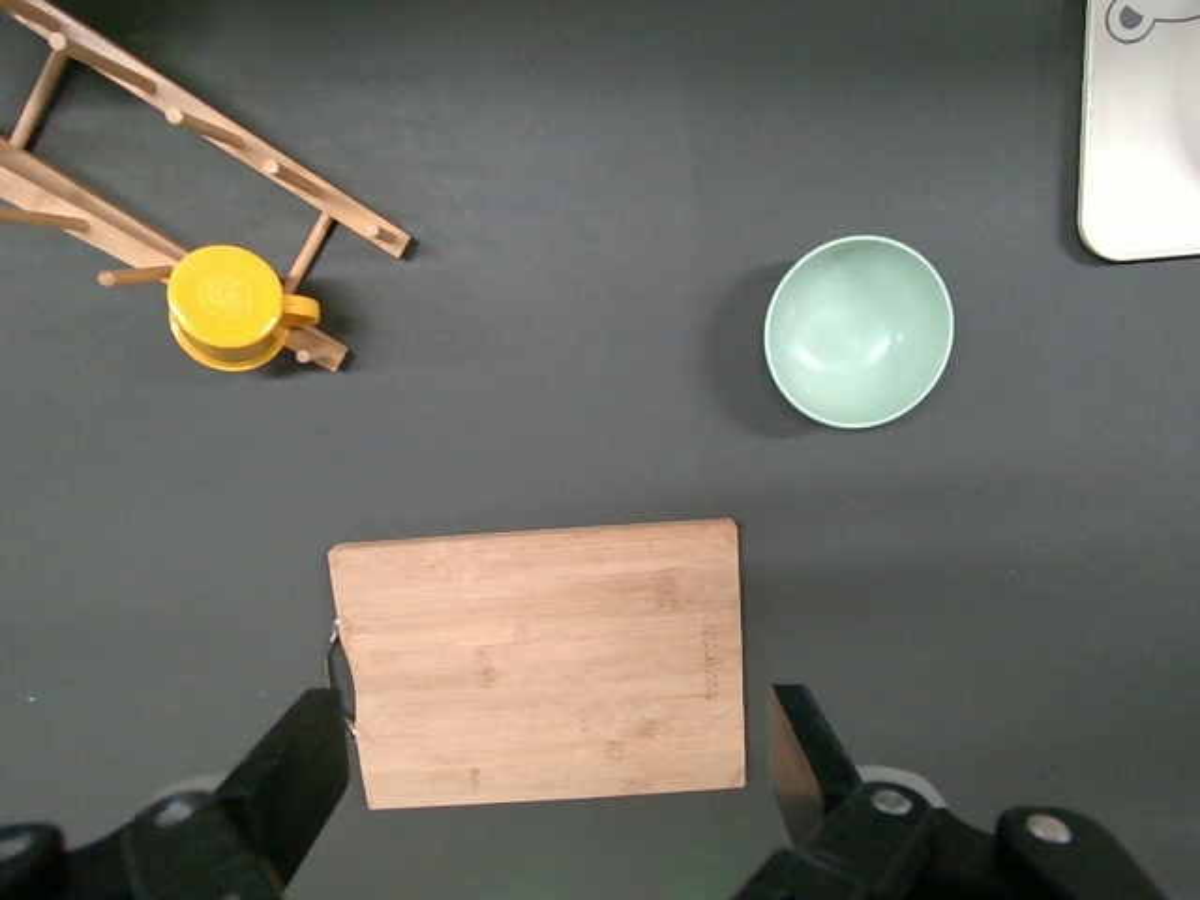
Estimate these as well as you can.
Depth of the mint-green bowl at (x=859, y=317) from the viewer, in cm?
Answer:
55.2
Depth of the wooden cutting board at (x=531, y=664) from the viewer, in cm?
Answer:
60.4
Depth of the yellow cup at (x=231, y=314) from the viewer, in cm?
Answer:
45.9
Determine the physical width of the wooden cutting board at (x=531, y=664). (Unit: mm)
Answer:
323
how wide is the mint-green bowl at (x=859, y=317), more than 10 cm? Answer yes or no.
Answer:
yes
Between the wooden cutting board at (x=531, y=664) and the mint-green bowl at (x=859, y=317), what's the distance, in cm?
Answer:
38.1
